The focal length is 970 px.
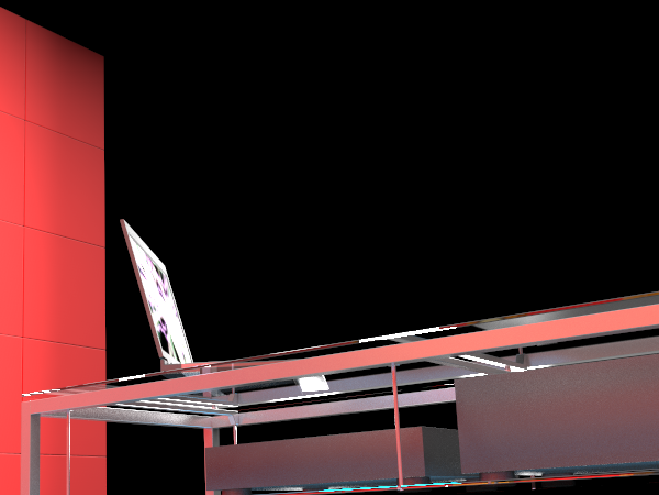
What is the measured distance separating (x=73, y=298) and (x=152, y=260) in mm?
2659

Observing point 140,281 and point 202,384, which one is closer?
point 202,384

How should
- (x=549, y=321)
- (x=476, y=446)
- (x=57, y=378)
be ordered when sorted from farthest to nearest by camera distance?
(x=57, y=378)
(x=476, y=446)
(x=549, y=321)

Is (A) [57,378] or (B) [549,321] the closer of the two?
(B) [549,321]

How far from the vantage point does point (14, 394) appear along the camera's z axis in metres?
4.03

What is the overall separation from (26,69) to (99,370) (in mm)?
1419

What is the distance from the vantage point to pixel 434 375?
1.78 meters

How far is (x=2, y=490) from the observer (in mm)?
3880

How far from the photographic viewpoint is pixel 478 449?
1.43 m

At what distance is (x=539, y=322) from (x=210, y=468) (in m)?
0.71

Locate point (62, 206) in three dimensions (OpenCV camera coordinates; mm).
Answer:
(-1241, -191, 4484)

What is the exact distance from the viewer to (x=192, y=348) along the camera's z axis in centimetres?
424

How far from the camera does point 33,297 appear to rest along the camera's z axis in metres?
4.23

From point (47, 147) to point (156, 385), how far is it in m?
3.13

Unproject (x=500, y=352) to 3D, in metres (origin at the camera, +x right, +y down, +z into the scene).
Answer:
(0.27, 0.17, 1.55)

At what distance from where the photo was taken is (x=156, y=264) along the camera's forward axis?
194 centimetres

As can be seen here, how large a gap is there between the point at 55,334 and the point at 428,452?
3120 mm

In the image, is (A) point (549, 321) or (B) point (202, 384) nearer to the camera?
(A) point (549, 321)

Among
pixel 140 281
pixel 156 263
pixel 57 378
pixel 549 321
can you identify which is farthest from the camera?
pixel 57 378

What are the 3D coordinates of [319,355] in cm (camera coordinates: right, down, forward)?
(-2, 17, 149)

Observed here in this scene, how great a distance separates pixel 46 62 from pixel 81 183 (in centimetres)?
58

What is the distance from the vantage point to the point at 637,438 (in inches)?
51.7

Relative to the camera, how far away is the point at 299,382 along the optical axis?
1773 mm
